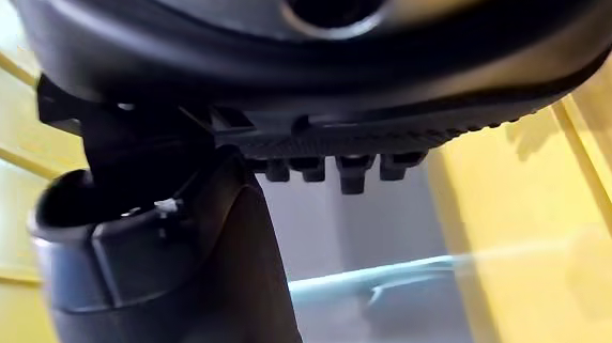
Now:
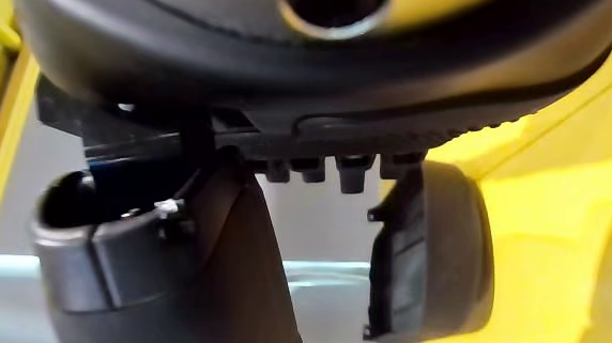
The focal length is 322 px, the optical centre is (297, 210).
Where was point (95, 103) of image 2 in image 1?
on the gripper
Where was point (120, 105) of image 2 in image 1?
on the gripper
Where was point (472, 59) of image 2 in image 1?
on the gripper
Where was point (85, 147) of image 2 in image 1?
on the gripper
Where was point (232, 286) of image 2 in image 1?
on the gripper
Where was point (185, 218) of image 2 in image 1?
on the gripper
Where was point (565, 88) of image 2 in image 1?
on the gripper
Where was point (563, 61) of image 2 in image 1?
on the gripper
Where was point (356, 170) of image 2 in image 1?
on the gripper
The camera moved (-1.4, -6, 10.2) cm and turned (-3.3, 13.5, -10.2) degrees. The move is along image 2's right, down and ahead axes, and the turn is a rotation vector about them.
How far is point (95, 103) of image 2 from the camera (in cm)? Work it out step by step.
Match in image 1: it moves with the camera, so can't triangulate
Depth ≈ 6.0 cm
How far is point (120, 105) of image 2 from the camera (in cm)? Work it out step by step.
Match in image 1: it moves with the camera, so can't triangulate
Depth ≈ 6.0 cm
